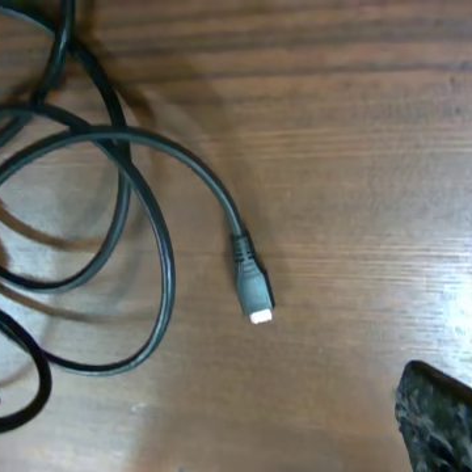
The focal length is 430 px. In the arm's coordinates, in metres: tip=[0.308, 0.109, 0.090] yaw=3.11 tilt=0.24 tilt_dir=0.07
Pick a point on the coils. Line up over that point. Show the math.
Coils: pixel (34, 224)
Where the gripper would land: (243, 219)
Offset right in the image: about -0.106 m
Offset up in the image: about -0.018 m
Image right, in the arm's axes = (cos(yaw), sin(yaw)) = (cos(3.11), sin(3.11)) = (-1.000, 0.032)
Image up, in the arm's axes = (-sin(yaw), cos(yaw)) = (-0.032, -1.000)
Move = offset right * image right + offset up * image up = -0.106 * (-1.000, 0.032) + (-0.018) * (-0.032, -1.000) = (0.107, 0.015) m
Target = tip + move = (0.308, 0.109) + (0.107, 0.015) = (0.415, 0.124) m
Distance to move = sqrt(0.107^2 + 0.015^2) = 0.108 m
Lined up before the move (within 0.02 m)? 0.108 >= 0.02, so no
